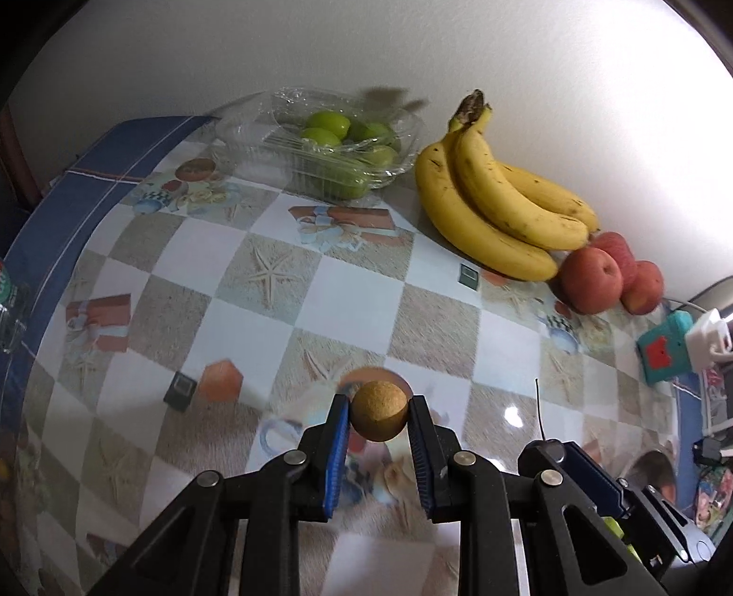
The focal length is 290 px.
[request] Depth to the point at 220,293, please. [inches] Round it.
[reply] about 8 inches
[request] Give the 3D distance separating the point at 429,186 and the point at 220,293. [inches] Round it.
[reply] about 8 inches
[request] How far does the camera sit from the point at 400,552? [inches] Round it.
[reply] about 5 inches
